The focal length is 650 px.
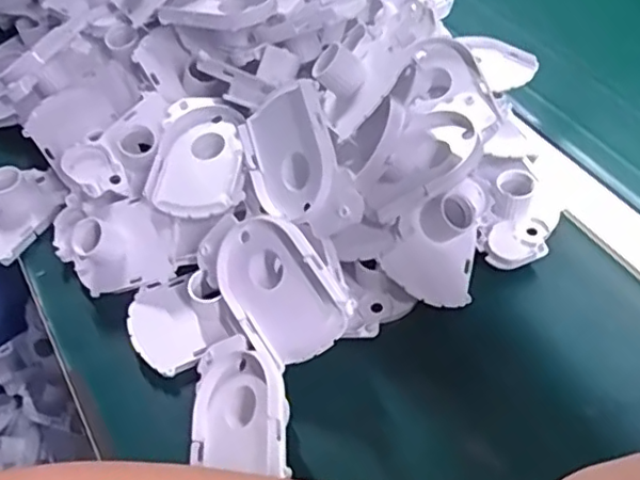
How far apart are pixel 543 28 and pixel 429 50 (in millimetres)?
1194

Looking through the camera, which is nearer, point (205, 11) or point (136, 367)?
point (136, 367)

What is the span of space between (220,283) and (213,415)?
78 millimetres

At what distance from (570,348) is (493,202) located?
109mm

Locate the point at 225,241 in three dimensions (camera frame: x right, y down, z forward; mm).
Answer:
(-57, 1, 396)

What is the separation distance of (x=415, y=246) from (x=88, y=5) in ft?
1.14

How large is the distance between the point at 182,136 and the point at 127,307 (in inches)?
4.87

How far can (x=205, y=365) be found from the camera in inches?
15.66

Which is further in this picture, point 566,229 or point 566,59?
point 566,59

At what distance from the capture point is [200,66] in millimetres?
454

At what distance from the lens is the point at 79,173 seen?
1.505ft

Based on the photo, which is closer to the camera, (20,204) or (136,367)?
(136,367)

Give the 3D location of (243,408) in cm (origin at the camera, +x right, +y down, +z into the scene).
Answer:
(-4.3, 9.4, 36.6)

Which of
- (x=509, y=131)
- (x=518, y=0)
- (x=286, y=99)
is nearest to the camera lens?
(x=286, y=99)

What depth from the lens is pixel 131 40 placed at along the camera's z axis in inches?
19.75

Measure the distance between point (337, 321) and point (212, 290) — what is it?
0.292 feet

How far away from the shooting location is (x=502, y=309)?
420 mm

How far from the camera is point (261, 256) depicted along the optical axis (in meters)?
0.39

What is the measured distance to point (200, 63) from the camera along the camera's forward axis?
45.3 cm

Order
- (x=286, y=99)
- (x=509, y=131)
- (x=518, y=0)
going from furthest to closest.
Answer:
1. (x=518, y=0)
2. (x=509, y=131)
3. (x=286, y=99)

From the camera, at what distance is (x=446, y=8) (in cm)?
52.6

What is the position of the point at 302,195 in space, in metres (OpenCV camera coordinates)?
(-0.011, -0.027, 0.398)

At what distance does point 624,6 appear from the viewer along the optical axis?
4.730ft
